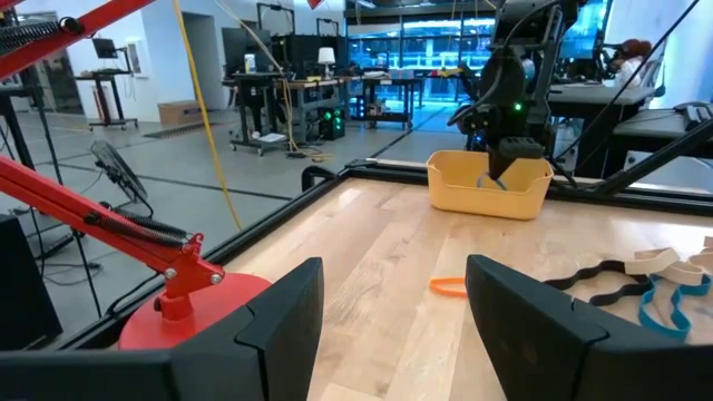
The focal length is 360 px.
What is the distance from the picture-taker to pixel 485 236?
536 millimetres

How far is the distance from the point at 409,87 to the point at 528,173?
4438 mm

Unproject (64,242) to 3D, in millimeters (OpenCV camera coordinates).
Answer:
(-1927, 249, 2328)

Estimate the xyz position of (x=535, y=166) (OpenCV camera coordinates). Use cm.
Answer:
(31.1, -6.7, 63.6)

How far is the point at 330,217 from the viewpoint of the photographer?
60.7 centimetres

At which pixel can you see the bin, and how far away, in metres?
[457,192], 0.602 metres

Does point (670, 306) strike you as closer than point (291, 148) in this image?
Yes

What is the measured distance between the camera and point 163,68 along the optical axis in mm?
5268

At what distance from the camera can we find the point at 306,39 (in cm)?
434.2

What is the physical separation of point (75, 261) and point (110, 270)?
0.315 metres

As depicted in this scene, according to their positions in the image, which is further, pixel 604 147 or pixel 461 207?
pixel 604 147

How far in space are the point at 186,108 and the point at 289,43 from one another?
2.454 metres

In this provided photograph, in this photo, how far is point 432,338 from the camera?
33.9cm

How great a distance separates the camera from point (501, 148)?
1.708ft

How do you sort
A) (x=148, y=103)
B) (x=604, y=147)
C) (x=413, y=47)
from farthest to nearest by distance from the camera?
1. (x=148, y=103)
2. (x=413, y=47)
3. (x=604, y=147)

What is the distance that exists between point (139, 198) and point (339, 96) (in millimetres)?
3087

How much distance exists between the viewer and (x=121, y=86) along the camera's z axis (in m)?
5.052

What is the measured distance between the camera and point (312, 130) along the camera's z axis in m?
4.925
